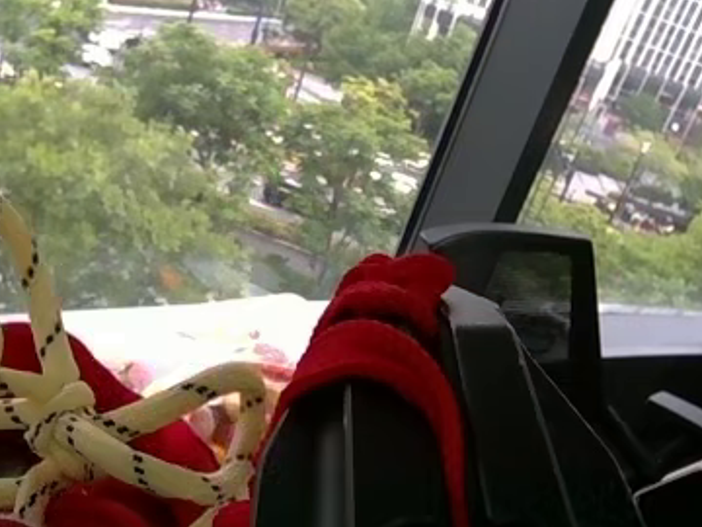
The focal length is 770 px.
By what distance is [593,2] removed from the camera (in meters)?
1.120

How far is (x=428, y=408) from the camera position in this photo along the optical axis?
0.067 meters

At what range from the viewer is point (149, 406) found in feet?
0.375

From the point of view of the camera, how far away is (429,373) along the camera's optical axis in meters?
0.069

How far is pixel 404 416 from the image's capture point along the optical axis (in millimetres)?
67

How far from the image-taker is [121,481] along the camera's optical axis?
0.114 metres

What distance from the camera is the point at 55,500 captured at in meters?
0.109

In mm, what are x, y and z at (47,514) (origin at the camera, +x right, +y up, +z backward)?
(-43, -35, -107)

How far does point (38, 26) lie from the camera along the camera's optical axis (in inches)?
31.04

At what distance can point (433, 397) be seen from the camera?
68 millimetres
